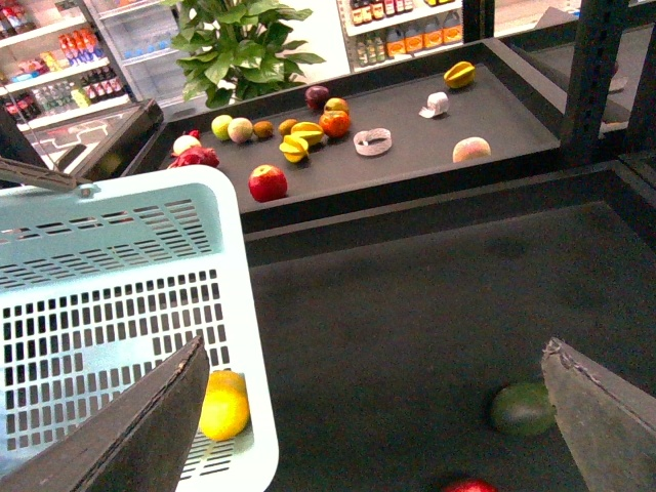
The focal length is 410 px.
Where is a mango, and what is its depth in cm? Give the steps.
Location: (226, 405)
Edge pixels: (224, 370), (224, 440)
Span in pixels = 440 - 370 = 70 px
Real span: about 7.2 cm
Depth = focal length * real span / span in pixels = 410 * 7.2 / 70 = 42.2 cm
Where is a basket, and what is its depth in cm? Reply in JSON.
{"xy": [123, 268], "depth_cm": 51.0}
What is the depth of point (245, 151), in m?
1.32
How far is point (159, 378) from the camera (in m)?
0.08
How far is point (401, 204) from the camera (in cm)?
80.9
